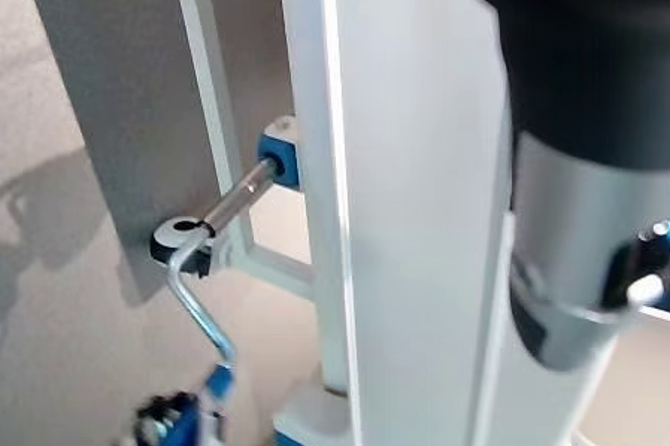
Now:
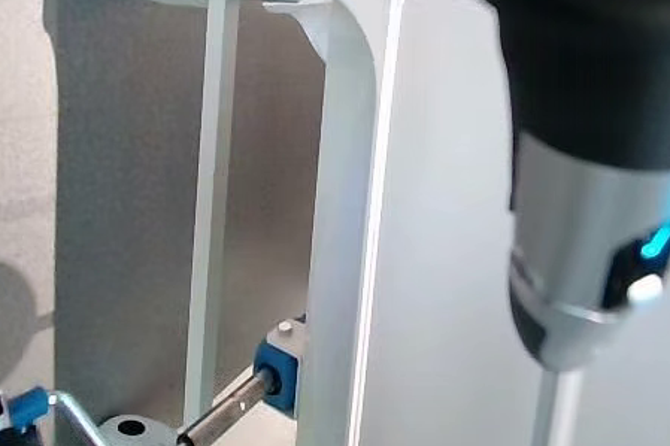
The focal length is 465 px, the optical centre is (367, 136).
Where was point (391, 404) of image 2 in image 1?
[369, 162]
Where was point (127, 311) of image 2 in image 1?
[153, 138]
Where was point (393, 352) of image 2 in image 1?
[364, 118]
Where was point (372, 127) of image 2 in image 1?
out of view
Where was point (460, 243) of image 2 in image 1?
[412, 3]
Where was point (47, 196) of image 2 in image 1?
[38, 39]
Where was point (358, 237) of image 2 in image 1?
[318, 18]
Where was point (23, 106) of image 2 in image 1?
out of view
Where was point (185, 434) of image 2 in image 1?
[208, 212]
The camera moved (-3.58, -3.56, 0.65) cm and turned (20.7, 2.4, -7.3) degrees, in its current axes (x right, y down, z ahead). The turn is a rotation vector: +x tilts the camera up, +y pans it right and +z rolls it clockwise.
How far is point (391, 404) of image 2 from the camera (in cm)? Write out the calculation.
In image 1: (369, 162)
Lens distortion: small
Corrected for the turn = (369, 162) rotated by (-20.7, -2.4, 7.3) degrees = (334, 340)
Disparity in y = 340 - 404 = -64 px
Pixels from centre = 340 - 136 = 204 px
Depth = (focal length × move down - pixels from centre × move ahead) / disparity = (465 × (-3.56) - 204 × 0.65) / (-64) = (-1655.4 - 132.6) / (-64) = -1788 / (-64) = 27.9 cm
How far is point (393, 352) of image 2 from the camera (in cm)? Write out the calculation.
In image 1: (364, 118)
Lens distortion: small
Corrected for the turn = (364, 118) rotated by (-20.7, -2.4, 7.3) degrees = (335, 289)
Disparity in y = 289 - 352 = -63 px
Pixels from centre = 289 - 136 = 153 px
Depth = (focal length × move down - pixels from centre × move ahead) / disparity = (465 × (-3.56) - 153 × 0.65) / (-63) = (-1655.4 - 99.45) / (-63) = -1754.85 / (-63) = 27.9 cm
